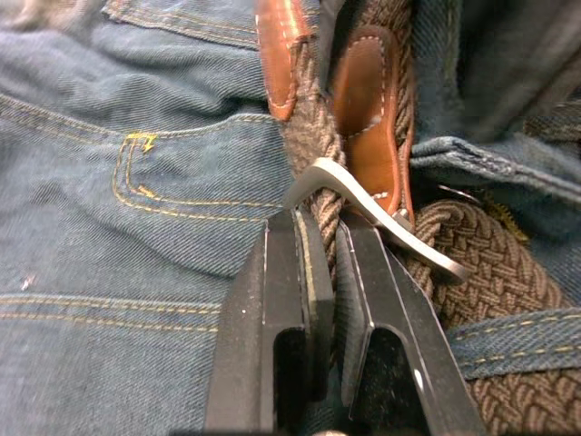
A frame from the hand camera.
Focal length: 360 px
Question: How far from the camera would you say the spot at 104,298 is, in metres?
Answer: Somewhere near 0.138 metres.

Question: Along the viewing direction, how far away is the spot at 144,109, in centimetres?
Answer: Roughly 18.2 centimetres from the viewpoint.

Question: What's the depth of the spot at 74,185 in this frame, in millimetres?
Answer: Somewhere near 175 millimetres.

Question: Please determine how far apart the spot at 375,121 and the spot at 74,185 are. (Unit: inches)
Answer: Somewhere around 5.9 inches.

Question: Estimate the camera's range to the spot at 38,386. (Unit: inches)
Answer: Approximately 5.2 inches.

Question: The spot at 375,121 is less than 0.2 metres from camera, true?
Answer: Yes.

